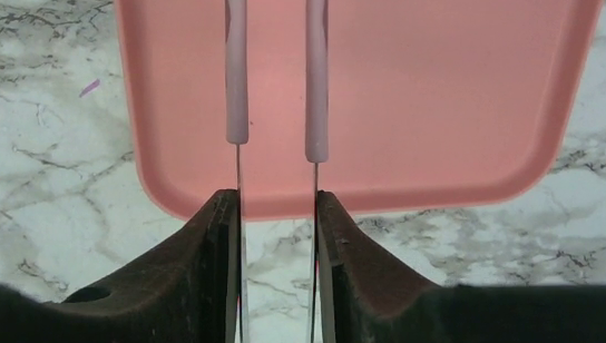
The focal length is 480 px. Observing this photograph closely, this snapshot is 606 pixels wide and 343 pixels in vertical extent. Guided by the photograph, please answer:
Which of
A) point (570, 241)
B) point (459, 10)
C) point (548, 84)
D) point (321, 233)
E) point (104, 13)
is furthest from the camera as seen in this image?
point (570, 241)

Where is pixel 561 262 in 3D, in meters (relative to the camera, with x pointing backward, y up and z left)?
(-0.328, -0.060, -0.173)

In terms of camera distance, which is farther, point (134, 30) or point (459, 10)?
point (459, 10)

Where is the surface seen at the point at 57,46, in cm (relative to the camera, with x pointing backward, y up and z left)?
(-20.8, 5.5, 10.9)

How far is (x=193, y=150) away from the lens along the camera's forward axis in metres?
0.240

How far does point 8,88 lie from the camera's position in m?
0.214

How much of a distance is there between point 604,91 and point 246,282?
0.230m

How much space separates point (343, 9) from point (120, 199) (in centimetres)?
14.8

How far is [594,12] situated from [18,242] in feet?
1.022

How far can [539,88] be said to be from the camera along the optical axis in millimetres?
253

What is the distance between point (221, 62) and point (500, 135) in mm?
156

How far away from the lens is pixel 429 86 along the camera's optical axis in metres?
0.243

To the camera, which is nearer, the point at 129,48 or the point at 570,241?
the point at 129,48

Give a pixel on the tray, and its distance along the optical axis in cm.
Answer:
(456, 37), 23.2 cm

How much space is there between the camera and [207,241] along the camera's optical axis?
0.331 ft

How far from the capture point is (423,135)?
0.258m

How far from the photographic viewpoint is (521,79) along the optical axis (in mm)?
249

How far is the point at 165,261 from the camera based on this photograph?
9.0cm
